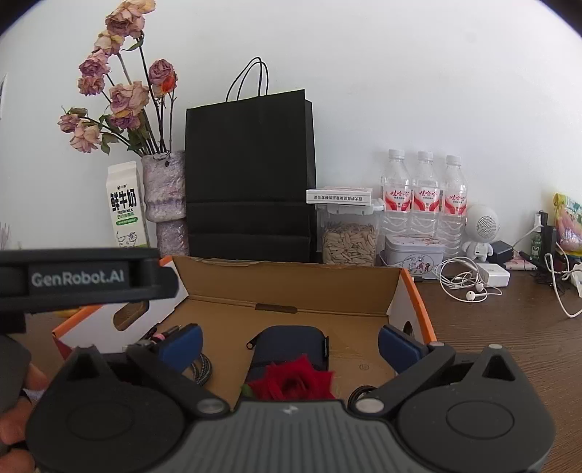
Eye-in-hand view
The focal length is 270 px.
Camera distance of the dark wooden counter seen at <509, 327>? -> 27.7 cm
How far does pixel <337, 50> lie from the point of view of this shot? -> 44.0 cm
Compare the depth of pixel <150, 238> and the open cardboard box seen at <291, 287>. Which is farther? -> Pixel <150, 238>
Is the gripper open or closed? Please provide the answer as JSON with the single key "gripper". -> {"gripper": "open"}
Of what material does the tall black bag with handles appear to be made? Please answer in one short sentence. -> The tall black bag appears to be made of paper.
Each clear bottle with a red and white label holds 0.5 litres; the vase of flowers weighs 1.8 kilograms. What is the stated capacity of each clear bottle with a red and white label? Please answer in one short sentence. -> Each bottle has a stated capacity of 0.5 litres.
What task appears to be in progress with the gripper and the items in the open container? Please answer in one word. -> Picking
